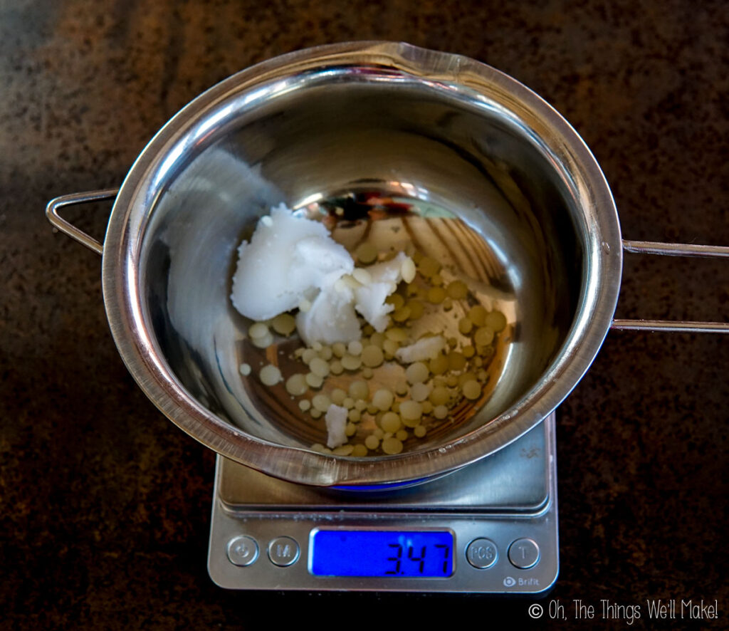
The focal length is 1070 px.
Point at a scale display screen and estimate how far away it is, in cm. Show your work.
Pixel: (382, 553)
Endpoints: (310, 553), (452, 554)
Apparent span = √((452 − 310)² + (554 − 553)²) = 142 px
Physical span ≈ 4.1 cm
Depth = focal length × physical span / apparent span = 1070 × 4.1 / 142 = 30.9 cm
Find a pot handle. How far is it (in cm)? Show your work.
Pixel: (70, 226)
Endpoints: (67, 234), (92, 190)
Apparent span = √((92 − 67)² + (234 − 190)²) = 51 px
Physical span ≈ 1.4 cm
Depth = focal length × physical span / apparent span = 1070 × 1.4 / 51 = 29.4 cm
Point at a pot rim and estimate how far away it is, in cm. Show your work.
Pixel: (328, 464)
Endpoints: (105, 300), (619, 242)
Apparent span = √((619 − 105)² + (300 − 242)²) = 517 px
Physical span ≈ 13.8 cm
Depth = focal length × physical span / apparent span = 1070 × 13.8 / 517 = 28.6 cm
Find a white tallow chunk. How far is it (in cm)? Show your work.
Pixel: (311, 280)
Endpoints: (238, 256), (393, 308)
Apparent span = √((393 − 238)² + (308 − 256)²) = 163 px
Physical span ≈ 5.2 cm
Depth = focal length × physical span / apparent span = 1070 × 5.2 / 163 = 34.1 cm
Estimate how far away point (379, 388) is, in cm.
34.1
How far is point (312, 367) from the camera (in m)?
0.341
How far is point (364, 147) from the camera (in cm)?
35.4
